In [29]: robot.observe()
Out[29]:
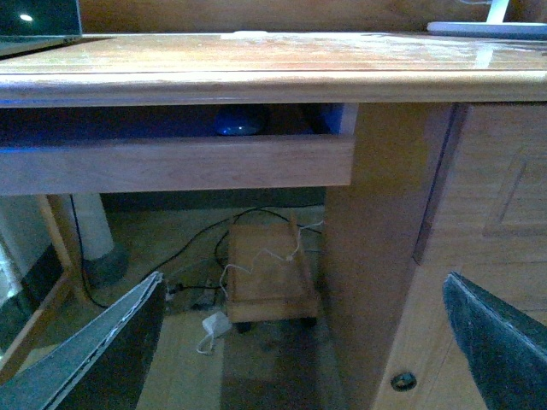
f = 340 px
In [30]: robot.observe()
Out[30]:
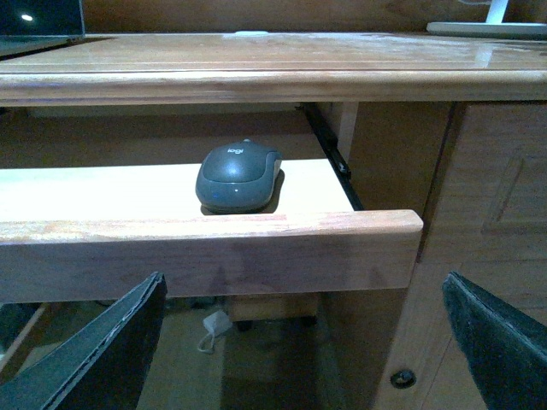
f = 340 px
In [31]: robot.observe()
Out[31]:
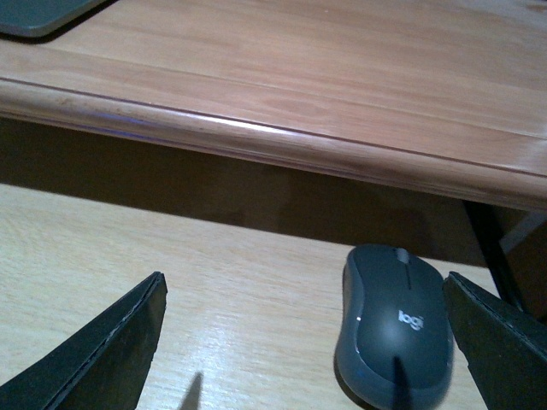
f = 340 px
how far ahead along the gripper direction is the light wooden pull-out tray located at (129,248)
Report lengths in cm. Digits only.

10

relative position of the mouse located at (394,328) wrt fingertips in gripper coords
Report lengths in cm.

5 right, 6 down and 3 forward

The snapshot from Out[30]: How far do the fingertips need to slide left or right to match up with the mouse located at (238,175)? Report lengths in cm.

3 left

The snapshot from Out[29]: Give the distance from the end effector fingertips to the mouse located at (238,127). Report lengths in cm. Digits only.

24

